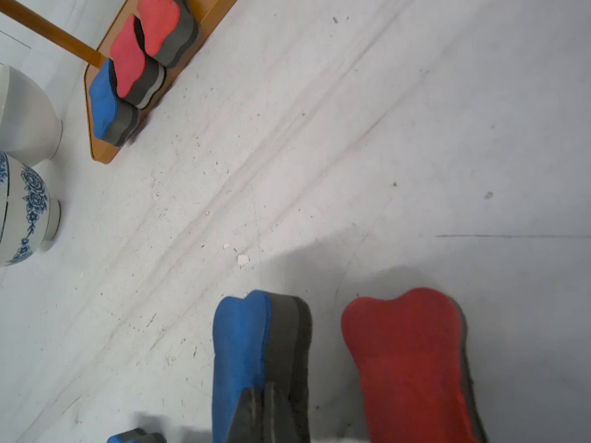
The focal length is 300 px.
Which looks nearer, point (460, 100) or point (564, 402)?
point (564, 402)

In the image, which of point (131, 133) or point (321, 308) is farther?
point (131, 133)

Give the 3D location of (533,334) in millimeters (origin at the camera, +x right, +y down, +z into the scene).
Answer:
(74, 33, 101)

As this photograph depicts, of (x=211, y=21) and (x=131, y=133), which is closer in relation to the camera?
(x=211, y=21)

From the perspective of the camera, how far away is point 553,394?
3.79 inches

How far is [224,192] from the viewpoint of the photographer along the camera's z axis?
0.184 metres

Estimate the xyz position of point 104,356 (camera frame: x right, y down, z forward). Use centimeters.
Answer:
(-15.5, 10.2, 22.1)

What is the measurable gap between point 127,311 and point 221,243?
0.352 ft

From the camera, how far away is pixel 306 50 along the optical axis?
170mm

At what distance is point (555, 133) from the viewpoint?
0.109 meters

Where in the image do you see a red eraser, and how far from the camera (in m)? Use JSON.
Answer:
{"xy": [414, 381], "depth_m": 0.094}

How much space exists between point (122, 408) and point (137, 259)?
3.98 inches

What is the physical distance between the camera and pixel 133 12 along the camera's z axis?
286mm

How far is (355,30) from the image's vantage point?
0.156 meters

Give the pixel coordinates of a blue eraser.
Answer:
(239,349)

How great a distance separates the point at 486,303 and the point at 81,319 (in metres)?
0.304

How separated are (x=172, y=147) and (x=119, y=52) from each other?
0.094 metres

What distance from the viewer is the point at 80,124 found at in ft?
1.093

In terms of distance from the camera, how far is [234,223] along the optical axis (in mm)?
175
